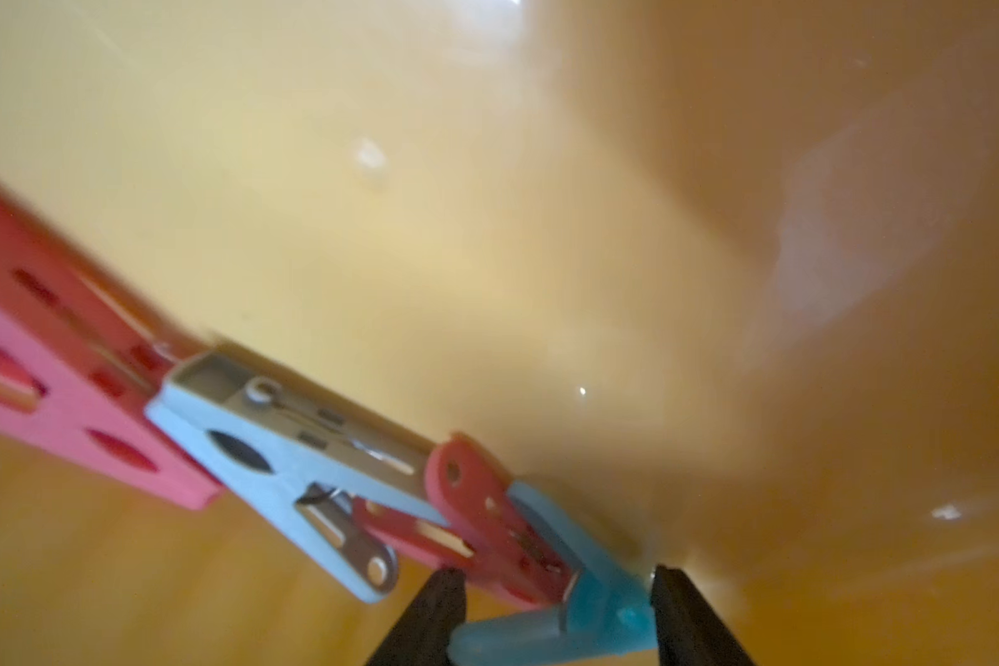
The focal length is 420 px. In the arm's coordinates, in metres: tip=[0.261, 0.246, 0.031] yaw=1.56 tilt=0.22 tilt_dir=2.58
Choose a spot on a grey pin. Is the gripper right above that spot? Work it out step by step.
Grey pin: pixel (274, 458)
Spot straight below the gripper: (557, 581)
Offset right in the picture ≈ -0.054 m
Offset up in the picture ≈ 0.035 m
Picture right, in the arm's axes = (cos(yaw), sin(yaw)) = (cos(1.56), sin(1.56)) = (0.011, 1.000)
Picture up, in the arm's axes = (-sin(yaw), cos(yaw)) = (-1.000, 0.011)
Move = offset right · picture right + offset up · picture up = -0.054 · (0.011, 1.000) + 0.035 · (-1.000, 0.011) = (-0.036, -0.054) m
New position = tip + move = (0.261, 0.246) + (-0.036, -0.054) = (0.225, 0.192) m
Distance to move = √((-0.036)² + (-0.054)²) = 0.065 m
Lined up (within 0.02 m)? 0.065 ≥ 0.02, so no
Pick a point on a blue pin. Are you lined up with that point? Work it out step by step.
Blue pin: pixel (598, 613)
Spot straight below the gripper: (557, 581)
Offset right in the picture ≈ 0.008 m
Offset up in the picture ≈ -0.001 m
Picture right, in the arm's axes = (cos(yaw), sin(yaw)) = (cos(1.56), sin(1.56)) = (0.011, 1.000)
Picture up, in the arm's axes = (-sin(yaw), cos(yaw)) = (-1.000, 0.011)
Move = offset right · picture right + offset up · picture up = 0.008 · (0.011, 1.000) + (-0.001) · (-1.000, 0.011) = (0.001, 0.008) m
New position = tip + move = (0.261, 0.246) + (0.001, 0.008) = (0.262, 0.254) m
Distance to move = √(0.001² + 0.008²) = 0.008 m
Lined up (within 0.02 m)? 0.008 < 0.02, so yes
